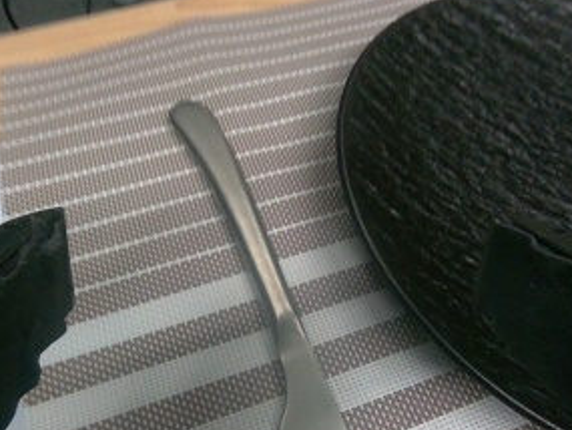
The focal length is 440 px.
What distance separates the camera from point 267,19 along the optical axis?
243mm

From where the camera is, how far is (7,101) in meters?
0.20

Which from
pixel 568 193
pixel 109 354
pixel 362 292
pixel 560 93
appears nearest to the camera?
pixel 109 354

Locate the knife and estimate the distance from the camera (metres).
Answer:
(261, 284), 0.158 metres

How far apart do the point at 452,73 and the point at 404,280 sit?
0.11m

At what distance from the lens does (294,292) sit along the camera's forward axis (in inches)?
6.40

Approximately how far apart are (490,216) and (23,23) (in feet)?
4.27

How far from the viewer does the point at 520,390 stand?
135mm

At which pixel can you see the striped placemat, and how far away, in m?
(139,224), 0.168 m

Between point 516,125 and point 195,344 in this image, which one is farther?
point 516,125

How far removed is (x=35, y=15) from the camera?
1099 millimetres

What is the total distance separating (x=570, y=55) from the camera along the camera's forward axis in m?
0.22

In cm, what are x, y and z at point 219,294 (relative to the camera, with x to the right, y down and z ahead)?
(-2.5, 2.9, 15.9)

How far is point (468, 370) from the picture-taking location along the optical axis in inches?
5.32

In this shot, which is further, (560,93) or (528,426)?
(560,93)

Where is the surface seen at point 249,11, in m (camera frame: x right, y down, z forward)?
(-0.022, -0.120, 0.254)

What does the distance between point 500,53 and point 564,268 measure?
6.60 inches

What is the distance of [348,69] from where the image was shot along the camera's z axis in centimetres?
22.0

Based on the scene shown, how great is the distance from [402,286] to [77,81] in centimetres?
17.7

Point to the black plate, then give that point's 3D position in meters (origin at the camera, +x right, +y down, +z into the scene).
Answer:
(510,153), at (0.093, -0.026, 0.193)
